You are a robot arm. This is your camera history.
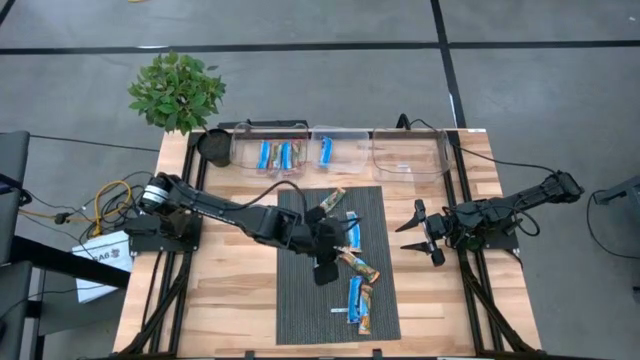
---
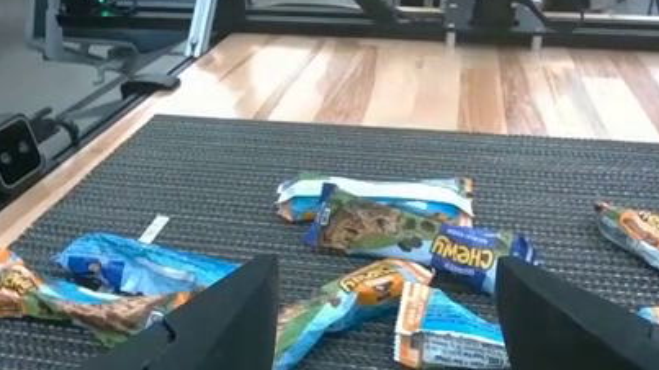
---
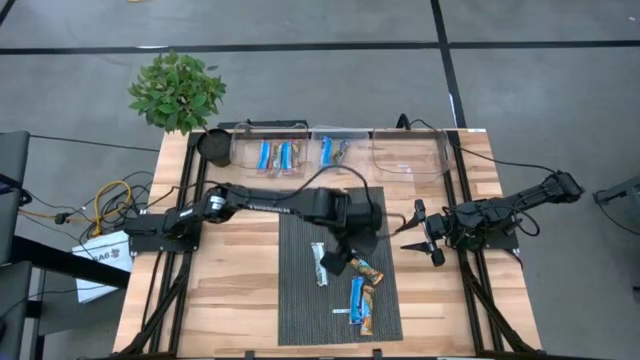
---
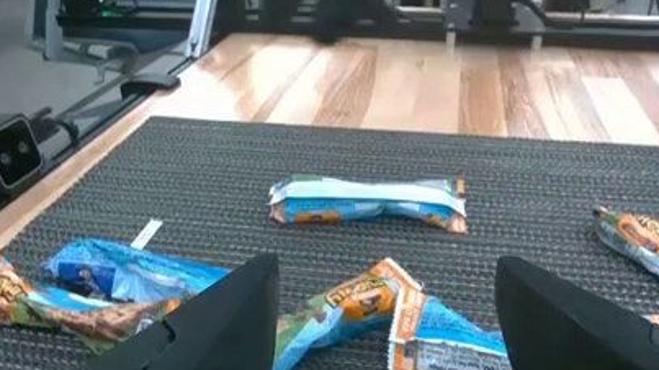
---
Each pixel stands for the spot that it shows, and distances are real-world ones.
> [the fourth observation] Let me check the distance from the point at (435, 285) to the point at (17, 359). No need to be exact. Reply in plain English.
The distance from the point at (435, 285) to the point at (17, 359) is 9 inches.
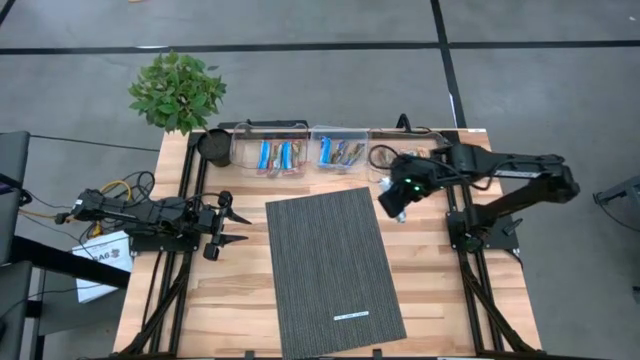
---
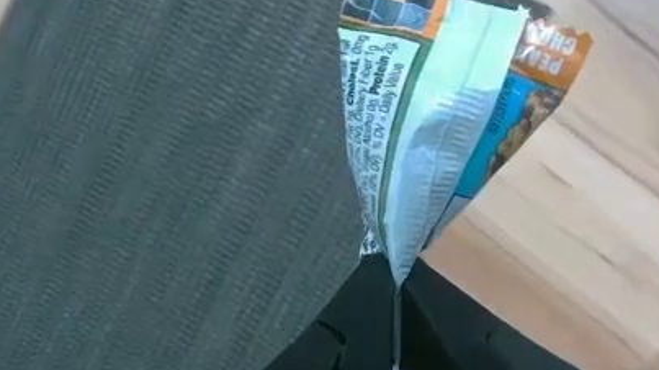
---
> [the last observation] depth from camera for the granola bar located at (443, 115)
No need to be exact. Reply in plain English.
The camera is separated from the granola bar located at (443, 115) by 4 inches.
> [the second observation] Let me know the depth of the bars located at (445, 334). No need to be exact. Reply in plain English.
The bars located at (445, 334) are at a depth of 10 inches.
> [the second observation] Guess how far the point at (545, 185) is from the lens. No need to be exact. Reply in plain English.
The estimated depth of the point at (545, 185) from the camera is 15 inches.
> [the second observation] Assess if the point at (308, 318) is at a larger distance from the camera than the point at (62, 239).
No.
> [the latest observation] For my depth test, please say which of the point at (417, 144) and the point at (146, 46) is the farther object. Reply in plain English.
When the point at (417, 144) and the point at (146, 46) are compared by camera distance, the farther is the point at (146, 46).
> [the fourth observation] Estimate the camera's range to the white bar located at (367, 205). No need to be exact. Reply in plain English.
Seen from the camera, the white bar located at (367, 205) lies at a depth of 14 inches.
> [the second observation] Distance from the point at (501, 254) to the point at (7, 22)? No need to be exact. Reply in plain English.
From the point at (7, 22) to the point at (501, 254) it is 165 inches.
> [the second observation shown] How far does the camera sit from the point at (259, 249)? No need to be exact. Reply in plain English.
Along the camera's viewing axis, the point at (259, 249) is 13 inches out.
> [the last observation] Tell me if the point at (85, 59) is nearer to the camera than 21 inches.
Yes.
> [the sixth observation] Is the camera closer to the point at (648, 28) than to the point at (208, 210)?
Yes.
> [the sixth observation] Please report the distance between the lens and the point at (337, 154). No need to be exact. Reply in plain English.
The scene depth at the point at (337, 154) is 14 inches.
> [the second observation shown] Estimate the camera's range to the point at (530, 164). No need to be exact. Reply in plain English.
By my estimate, the point at (530, 164) is 17 inches from the camera.
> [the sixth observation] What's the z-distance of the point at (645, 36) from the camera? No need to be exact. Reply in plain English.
Measured from the camera, the point at (645, 36) is 12 inches away.
